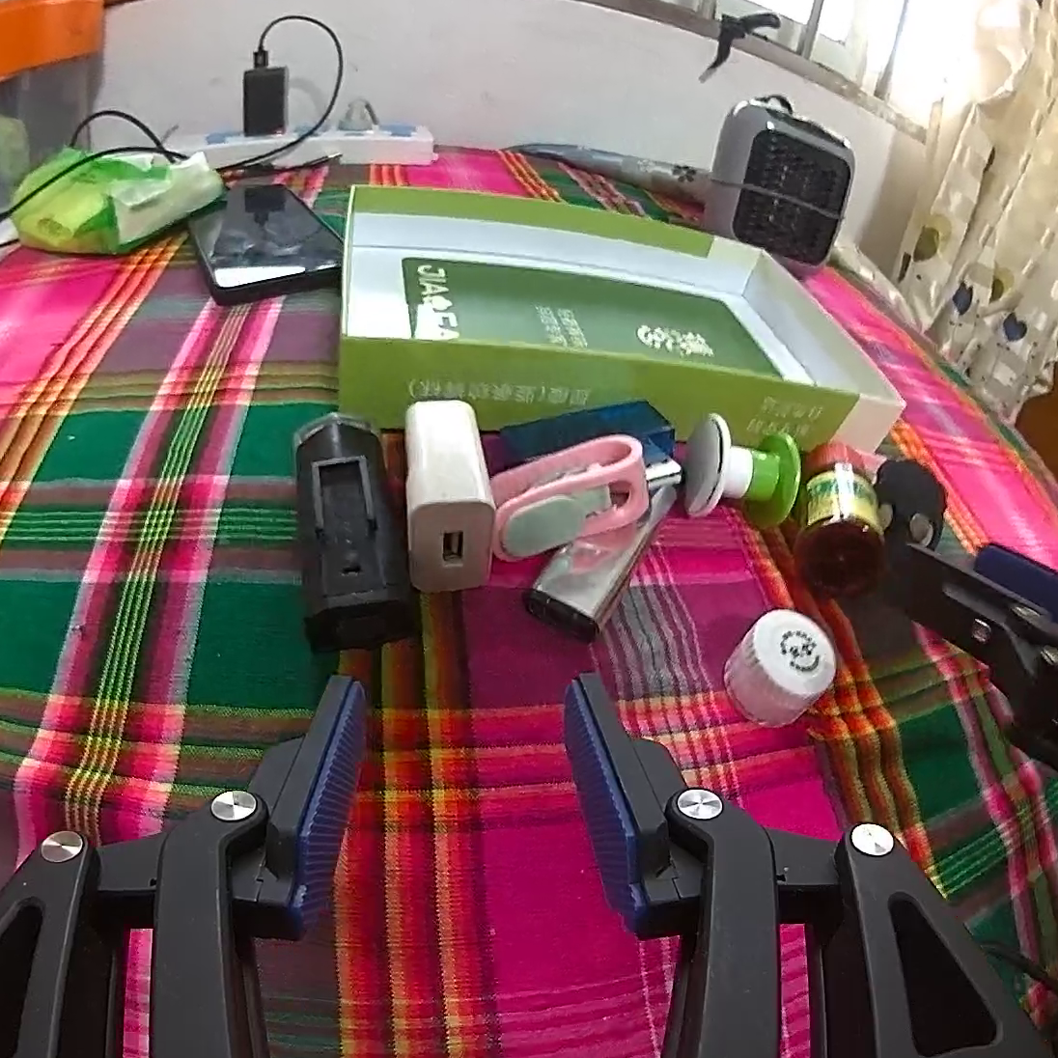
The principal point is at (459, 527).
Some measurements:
Hey, could you tell me where the white charger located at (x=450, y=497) sits relative to the gripper camera? Give me x, y, z in m, with the axes defined as x right, y down, z forward.
(-0.002, -0.009, 0.135)

